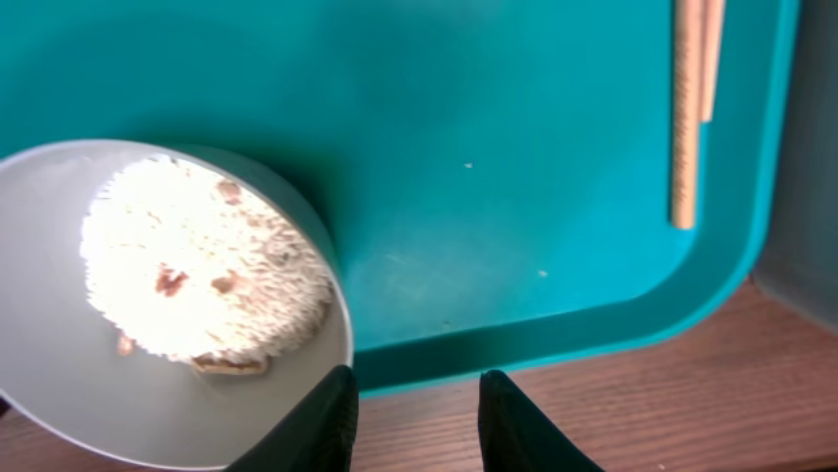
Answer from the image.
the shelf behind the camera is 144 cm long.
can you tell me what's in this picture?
a teal tray on a wooden surface holds a pale bowl of what looks like rice with brown bits, plus a pair of thin wooden sticks, with two black gripper fingers at the bottom edge.
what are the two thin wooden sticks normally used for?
they look like chopsticks, which are normally used for picking up food.
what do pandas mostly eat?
pandas mostly eat bamboo.
How far left/right, up/down and in/out from the fingertips is the point near (54,392)?
You'd move 12.7 centimeters left, 4.1 centimeters down and 3.7 centimeters forward.
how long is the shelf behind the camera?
the shelf is 144 cm long.
